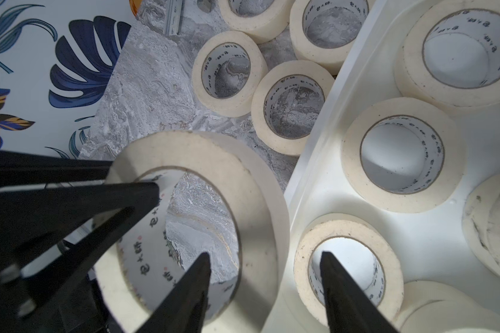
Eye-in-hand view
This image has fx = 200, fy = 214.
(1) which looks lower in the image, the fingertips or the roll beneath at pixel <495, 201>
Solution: The fingertips.
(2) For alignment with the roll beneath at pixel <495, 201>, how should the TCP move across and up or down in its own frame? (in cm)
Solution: right 22 / down 4
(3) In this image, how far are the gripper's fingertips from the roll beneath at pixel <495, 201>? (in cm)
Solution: 24
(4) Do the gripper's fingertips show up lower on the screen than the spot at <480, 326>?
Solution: No.
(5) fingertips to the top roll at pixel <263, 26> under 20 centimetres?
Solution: No.
